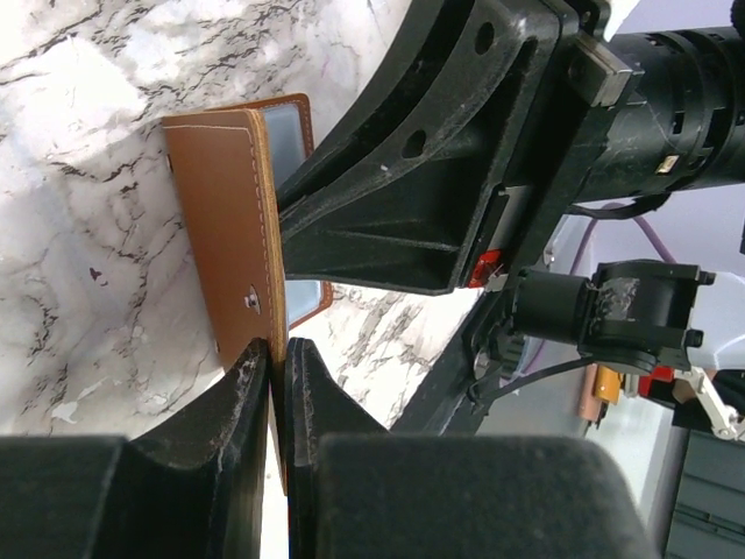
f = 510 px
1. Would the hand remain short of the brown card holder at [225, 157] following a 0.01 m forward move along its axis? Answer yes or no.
yes
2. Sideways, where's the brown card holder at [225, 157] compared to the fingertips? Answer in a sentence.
The TCP must translate sideways to align with the brown card holder at [225, 157], by 1.4 cm left.
